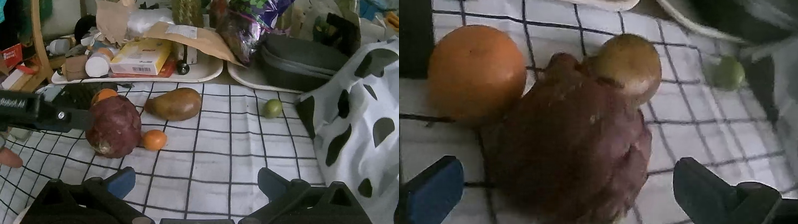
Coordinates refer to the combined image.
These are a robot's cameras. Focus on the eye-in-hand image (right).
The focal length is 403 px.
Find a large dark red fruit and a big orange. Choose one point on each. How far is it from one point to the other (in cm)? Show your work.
Large dark red fruit: at (571, 143), depth ≈ 16.2 cm
Big orange: at (477, 73), depth ≈ 18.6 cm
Difference across the image ≈ 5.2 cm
Depth difference = 18.6 - 16.2 = 2.4 cm
Distance = sqrt(difference across the image^2 + depth difference^2) = sqrt(5.2^2 + 2.4^2) = 5.7 cm
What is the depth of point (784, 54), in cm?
40.3
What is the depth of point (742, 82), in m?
0.36
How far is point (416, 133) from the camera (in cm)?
19.8
